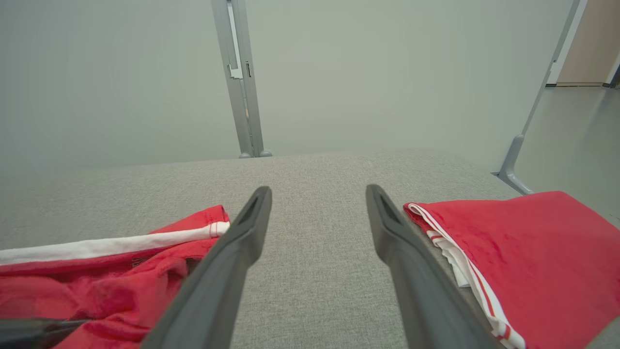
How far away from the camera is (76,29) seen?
1.809ft

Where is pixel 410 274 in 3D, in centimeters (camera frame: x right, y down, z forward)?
(2.9, 2.9, 6.8)

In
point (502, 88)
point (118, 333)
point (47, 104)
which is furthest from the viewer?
point (502, 88)

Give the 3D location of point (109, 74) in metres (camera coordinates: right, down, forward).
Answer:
(-0.531, -0.262, 0.613)

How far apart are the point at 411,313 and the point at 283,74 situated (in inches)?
27.29

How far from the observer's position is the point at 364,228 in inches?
10.91

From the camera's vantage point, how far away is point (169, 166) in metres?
0.44

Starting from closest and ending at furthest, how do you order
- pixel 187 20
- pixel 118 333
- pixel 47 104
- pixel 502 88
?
pixel 118 333 < pixel 187 20 < pixel 47 104 < pixel 502 88

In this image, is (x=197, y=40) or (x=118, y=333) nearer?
(x=118, y=333)

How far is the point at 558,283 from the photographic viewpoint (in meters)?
0.20

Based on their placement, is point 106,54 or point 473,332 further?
point 106,54

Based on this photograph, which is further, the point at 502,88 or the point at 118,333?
the point at 502,88

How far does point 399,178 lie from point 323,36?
1.520 feet

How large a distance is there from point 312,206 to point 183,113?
22.49 inches

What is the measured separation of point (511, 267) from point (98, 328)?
13.29 inches

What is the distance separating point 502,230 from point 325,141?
23.25 inches

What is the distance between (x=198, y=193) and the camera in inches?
13.49

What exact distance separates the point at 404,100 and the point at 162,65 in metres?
0.70

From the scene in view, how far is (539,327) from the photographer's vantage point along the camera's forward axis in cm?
16.8

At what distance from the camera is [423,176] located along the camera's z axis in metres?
0.39

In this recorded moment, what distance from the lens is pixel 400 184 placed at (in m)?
0.36

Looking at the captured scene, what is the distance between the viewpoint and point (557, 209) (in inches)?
10.64

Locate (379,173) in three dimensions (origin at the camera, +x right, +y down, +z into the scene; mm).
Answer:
(114, 0, 390)
